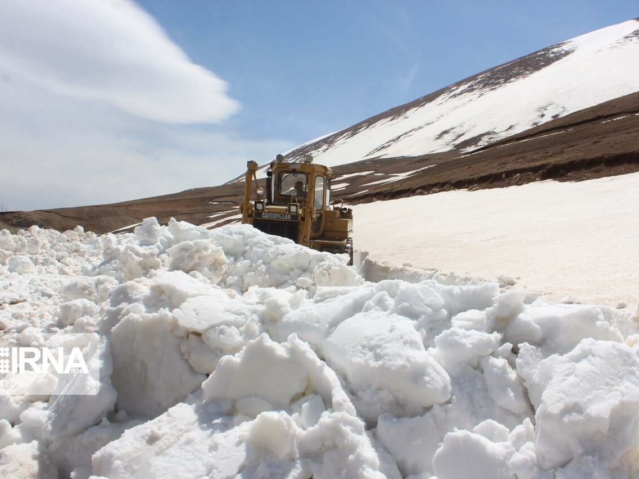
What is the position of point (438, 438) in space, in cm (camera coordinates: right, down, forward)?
(66, 111, 247)

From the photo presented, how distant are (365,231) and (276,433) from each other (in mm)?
13410

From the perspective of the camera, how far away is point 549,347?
2746mm

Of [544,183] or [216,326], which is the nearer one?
[216,326]

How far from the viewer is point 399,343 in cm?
279

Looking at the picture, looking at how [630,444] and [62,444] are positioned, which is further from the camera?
[62,444]

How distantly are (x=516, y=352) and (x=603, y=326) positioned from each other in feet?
1.76

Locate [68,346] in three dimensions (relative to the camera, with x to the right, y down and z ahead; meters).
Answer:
(-2.39, 1.02, 4.12)

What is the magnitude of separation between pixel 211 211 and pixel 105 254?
93.0 ft

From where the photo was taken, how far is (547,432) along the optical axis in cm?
209

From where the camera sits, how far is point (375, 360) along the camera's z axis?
2722 millimetres

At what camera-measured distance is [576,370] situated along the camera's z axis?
2.31 meters

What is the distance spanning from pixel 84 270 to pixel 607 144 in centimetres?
2033

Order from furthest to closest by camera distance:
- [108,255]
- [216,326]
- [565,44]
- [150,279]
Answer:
[565,44], [108,255], [150,279], [216,326]

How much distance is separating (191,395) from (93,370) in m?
0.72

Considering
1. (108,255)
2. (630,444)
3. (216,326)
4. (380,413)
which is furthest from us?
(108,255)

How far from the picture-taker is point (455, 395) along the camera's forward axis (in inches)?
103

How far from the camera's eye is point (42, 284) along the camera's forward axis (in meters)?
7.33

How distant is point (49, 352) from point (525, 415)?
3971 mm

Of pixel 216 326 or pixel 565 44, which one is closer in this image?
pixel 216 326

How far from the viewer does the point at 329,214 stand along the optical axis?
9396 mm

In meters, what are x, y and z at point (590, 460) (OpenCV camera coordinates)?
(1.22, 0.99, 1.99)

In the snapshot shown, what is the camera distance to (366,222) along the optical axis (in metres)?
18.4
